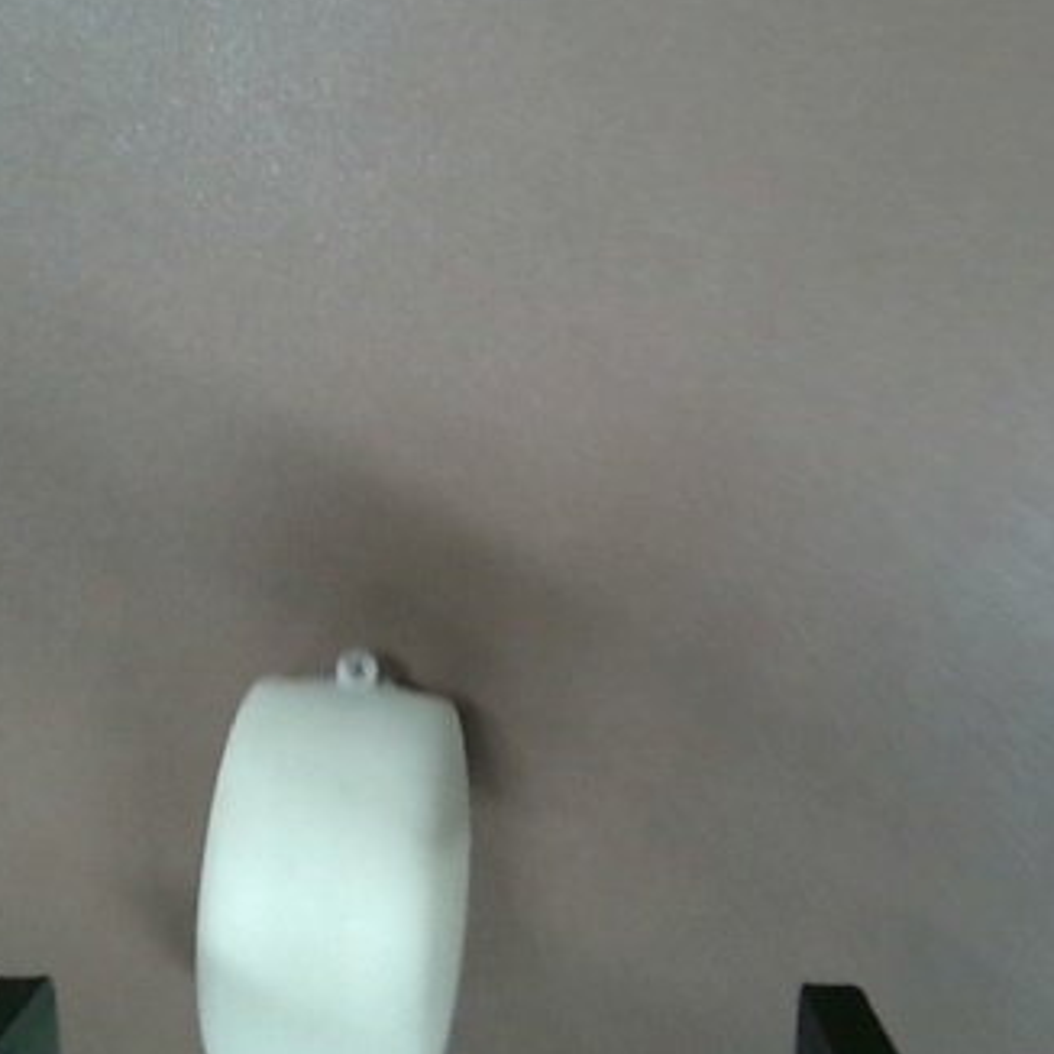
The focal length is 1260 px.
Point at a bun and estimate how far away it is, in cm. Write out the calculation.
Location: (334, 893)
Endpoints: (201, 864), (468, 890)
Span in pixels = sqrt((468 - 201)^2 + (890 - 864)^2) = 268 px
True span: about 3.7 cm
Depth = focal length * true span / span in pixels = 1260 * 3.7 / 268 = 17.4 cm
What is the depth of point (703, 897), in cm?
20.7
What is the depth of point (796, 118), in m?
0.182
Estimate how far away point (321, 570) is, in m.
0.196
